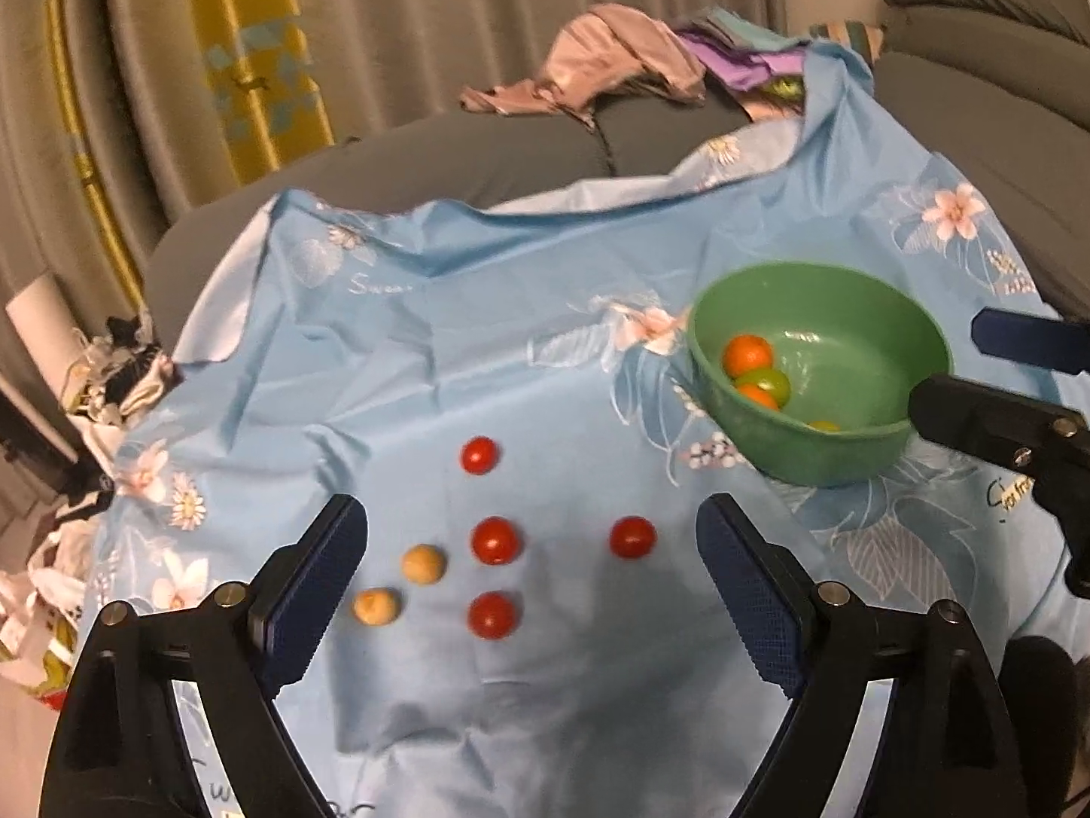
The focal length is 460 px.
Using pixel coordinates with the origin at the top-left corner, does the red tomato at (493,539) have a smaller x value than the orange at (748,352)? Yes.
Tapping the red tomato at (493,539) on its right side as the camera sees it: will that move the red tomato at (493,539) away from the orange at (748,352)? Yes.
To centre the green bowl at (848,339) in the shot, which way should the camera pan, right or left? Right.
